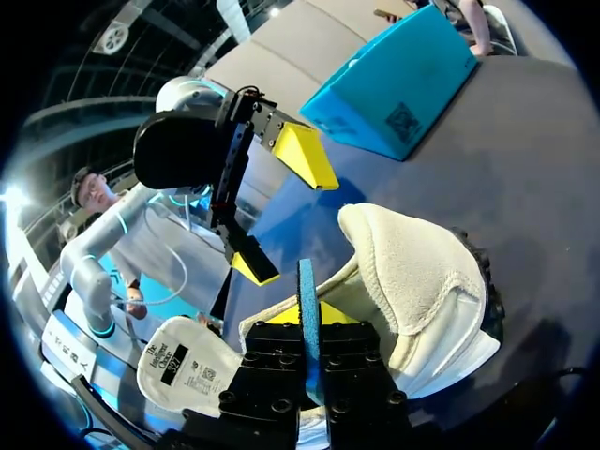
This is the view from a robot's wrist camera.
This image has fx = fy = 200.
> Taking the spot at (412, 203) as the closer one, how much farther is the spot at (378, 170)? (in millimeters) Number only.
89
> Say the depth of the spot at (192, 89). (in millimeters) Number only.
159
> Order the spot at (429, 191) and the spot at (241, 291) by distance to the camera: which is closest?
spot at (429, 191)
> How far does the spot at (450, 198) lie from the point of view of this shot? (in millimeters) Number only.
158
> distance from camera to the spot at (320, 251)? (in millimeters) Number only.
309
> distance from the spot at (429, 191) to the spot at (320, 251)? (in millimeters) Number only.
186
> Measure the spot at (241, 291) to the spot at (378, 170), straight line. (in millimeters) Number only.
499
